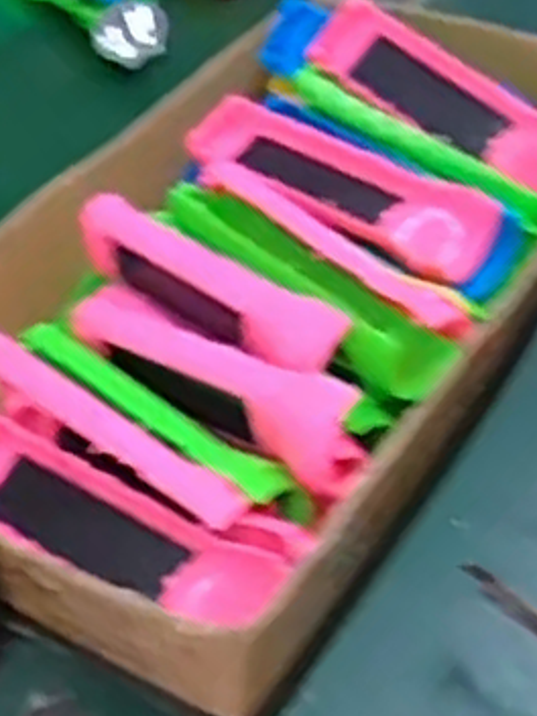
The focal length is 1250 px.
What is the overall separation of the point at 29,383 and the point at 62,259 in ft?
0.274

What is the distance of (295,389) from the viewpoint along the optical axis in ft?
1.632

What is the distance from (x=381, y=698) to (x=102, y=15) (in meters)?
0.499

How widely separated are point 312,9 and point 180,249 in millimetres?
226

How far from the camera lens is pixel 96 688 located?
0.497 metres

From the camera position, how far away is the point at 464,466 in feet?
1.916

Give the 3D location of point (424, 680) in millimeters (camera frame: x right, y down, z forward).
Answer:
(64, 132, 520)

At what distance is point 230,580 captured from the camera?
48.8 cm

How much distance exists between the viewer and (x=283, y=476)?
493 mm

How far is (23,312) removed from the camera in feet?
1.904

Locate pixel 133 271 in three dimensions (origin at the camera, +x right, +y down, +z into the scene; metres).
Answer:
(-0.063, -0.040, 0.579)

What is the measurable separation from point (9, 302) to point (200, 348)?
0.356ft

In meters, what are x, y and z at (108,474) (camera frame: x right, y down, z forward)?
(-0.064, 0.047, 0.504)

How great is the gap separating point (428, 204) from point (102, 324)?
0.562ft

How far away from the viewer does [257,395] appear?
50.0 centimetres

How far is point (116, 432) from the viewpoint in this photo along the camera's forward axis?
1.672 feet

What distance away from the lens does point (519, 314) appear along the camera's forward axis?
0.561m
